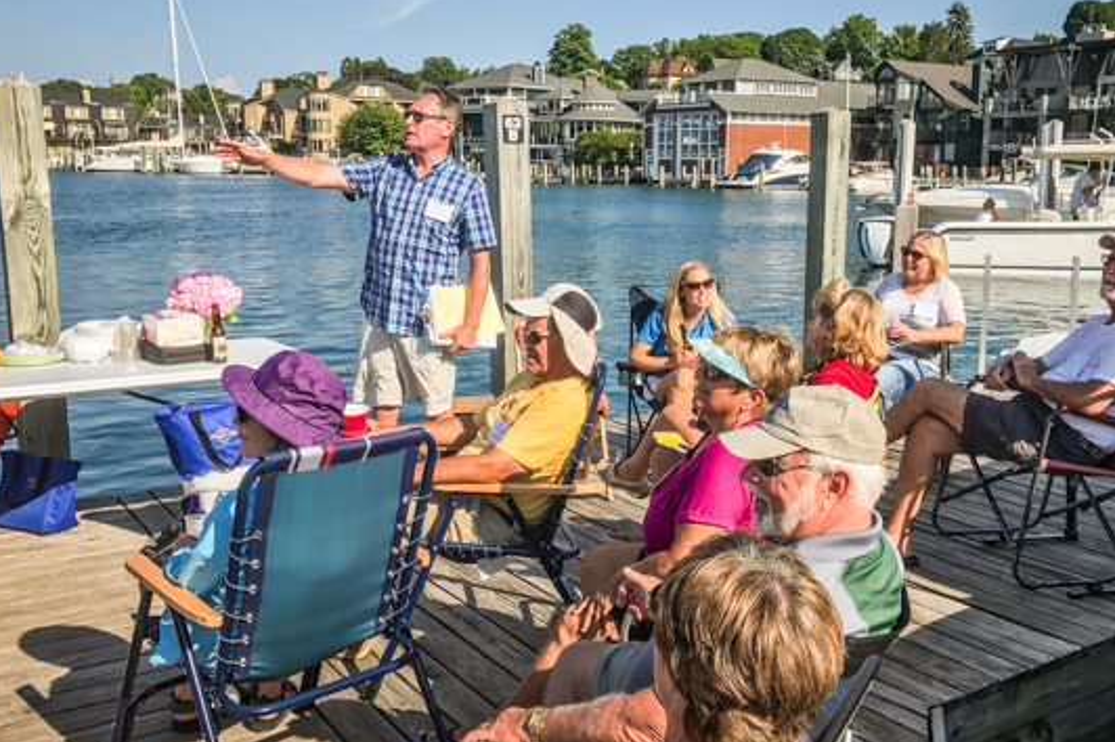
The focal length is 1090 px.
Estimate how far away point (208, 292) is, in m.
4.648
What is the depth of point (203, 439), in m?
3.814
